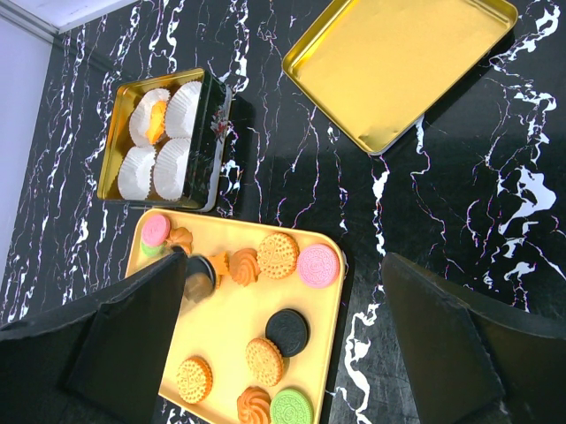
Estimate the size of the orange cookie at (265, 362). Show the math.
Physical span: about 4.7 cm
Opposite edges: (253, 339), (276, 383)
Apparent span = sqrt((276 - 253)^2 + (383 - 339)^2) = 50 px
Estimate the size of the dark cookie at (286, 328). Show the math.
Physical span: about 4.4 cm
Opposite edges: (274, 314), (303, 348)
Apparent span = sqrt((303 - 274)^2 + (348 - 314)^2) = 45 px
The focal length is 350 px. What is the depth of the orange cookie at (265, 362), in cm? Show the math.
Distance = focal length * physical span / apparent span = 350 * 4.7 / 50 = 32.9 cm
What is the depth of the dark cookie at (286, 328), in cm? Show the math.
Distance = focal length * physical span / apparent span = 350 * 4.4 / 45 = 34.2 cm
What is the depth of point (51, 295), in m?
0.576
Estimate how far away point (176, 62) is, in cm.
52.1
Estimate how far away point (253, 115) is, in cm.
43.1
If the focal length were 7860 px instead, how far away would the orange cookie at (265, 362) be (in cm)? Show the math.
Distance = focal length * physical span / apparent span = 7860 * 4.7 / 50 = 738.8 cm
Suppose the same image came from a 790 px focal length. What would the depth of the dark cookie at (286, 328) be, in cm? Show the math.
Distance = focal length * physical span / apparent span = 790 * 4.4 / 45 = 77.2 cm
